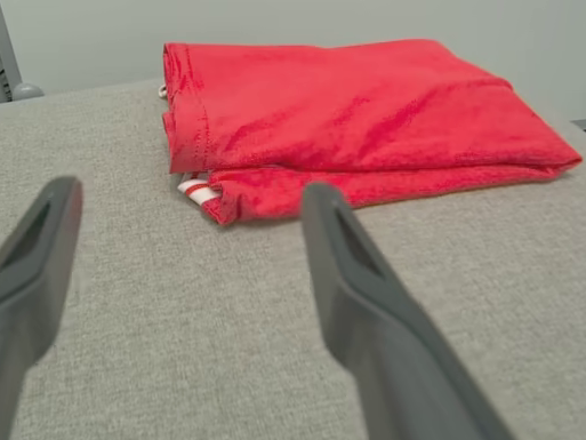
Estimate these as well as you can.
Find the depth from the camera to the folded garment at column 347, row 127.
11.7 in
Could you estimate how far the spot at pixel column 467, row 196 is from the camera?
11.8 in
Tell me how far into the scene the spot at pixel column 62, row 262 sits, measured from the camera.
3.4 in
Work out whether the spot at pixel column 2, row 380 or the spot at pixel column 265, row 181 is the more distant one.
the spot at pixel column 265, row 181
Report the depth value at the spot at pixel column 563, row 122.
14.7 in
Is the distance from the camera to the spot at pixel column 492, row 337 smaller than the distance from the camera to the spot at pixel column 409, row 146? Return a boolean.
true
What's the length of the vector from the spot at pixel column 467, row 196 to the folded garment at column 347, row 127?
2.7 in
